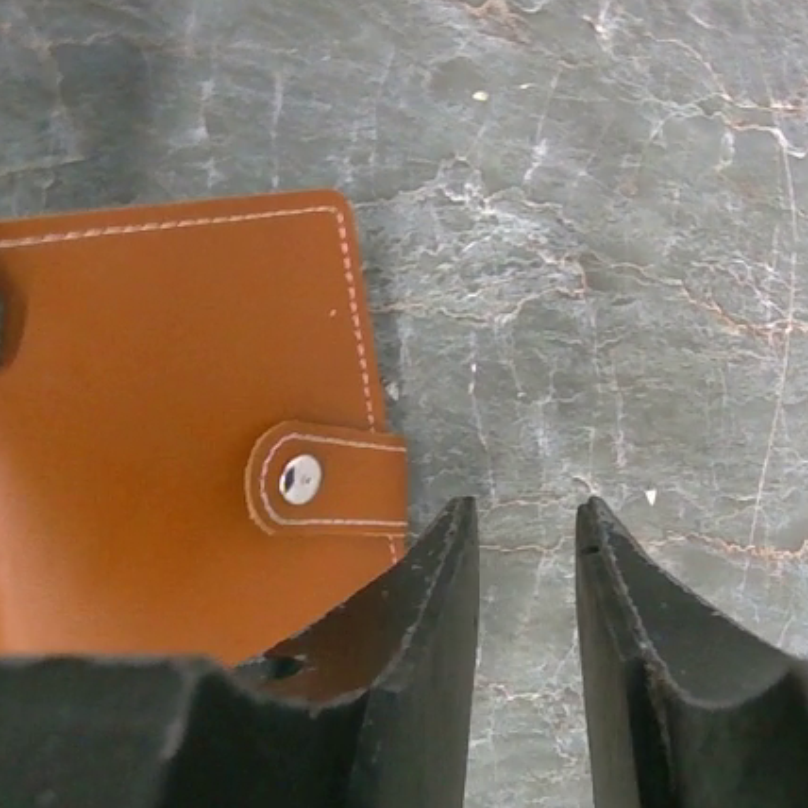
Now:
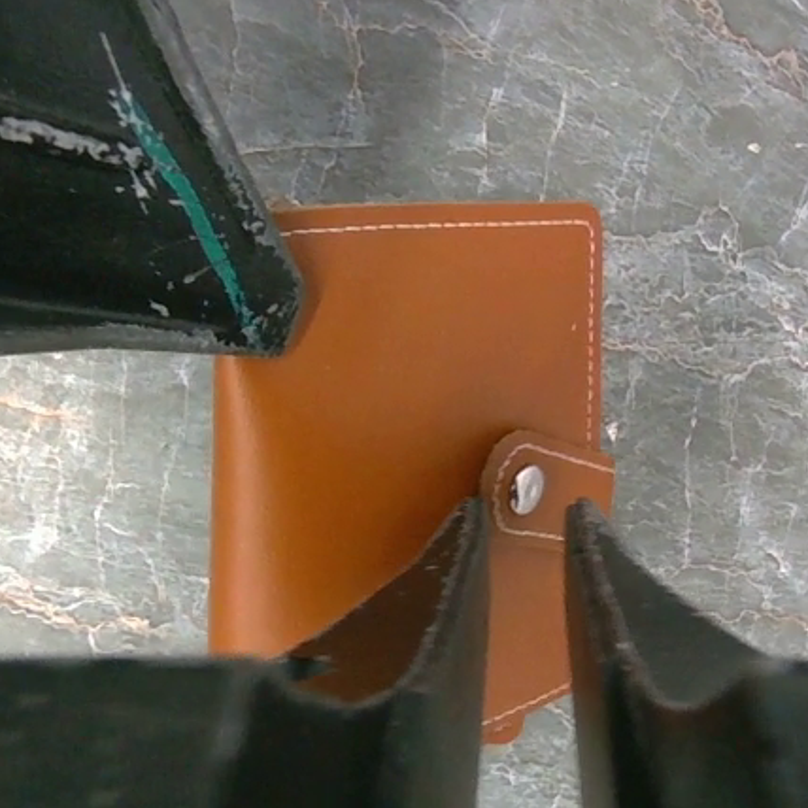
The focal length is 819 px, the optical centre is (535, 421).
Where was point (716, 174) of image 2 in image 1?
[447, 127]
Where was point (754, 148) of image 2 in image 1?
[480, 96]
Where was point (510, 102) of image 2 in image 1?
[223, 93]
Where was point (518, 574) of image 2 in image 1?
[298, 540]
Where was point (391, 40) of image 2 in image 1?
[86, 52]
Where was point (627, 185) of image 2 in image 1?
[359, 153]
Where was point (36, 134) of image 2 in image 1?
out of view
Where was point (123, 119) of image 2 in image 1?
out of view
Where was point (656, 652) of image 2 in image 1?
on the gripper
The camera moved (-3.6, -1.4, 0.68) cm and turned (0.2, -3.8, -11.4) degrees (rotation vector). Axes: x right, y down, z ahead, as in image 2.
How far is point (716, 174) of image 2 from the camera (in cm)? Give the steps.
Match in image 1: (447, 127)
Lens distortion: small
Without the rotation = (447, 127) rotated by (-0.2, 3.8, 11.4) degrees = (561, 125)
Parallax in x = 561 - 716 = -155 px
Pixels from centre = 561 - 535 = 26 px
Depth = (focal length × move right - pixels from centre × move ahead) / parallax = (819 × (-3.6) - 26 × 0.68) / (-155) = (-2948.4 - 17.68) / (-155) = -2966.08 / (-155) = 19.1 cm
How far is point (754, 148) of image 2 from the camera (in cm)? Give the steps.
Match in image 1: (480, 96)
Lens distortion: small
Without the rotation = (480, 96) rotated by (-0.2, 3.8, 11.4) degrees = (599, 100)
Parallax in x = 599 - 754 = -155 px
Pixels from centre = 599 - 535 = 64 px
Depth = (focal length × move right - pixels from centre × move ahead) / parallax = (819 × (-3.6) - 64 × 0.68) / (-155) = (-2948.4 - 43.52) / (-155) = -2991.92 / (-155) = 19.3 cm
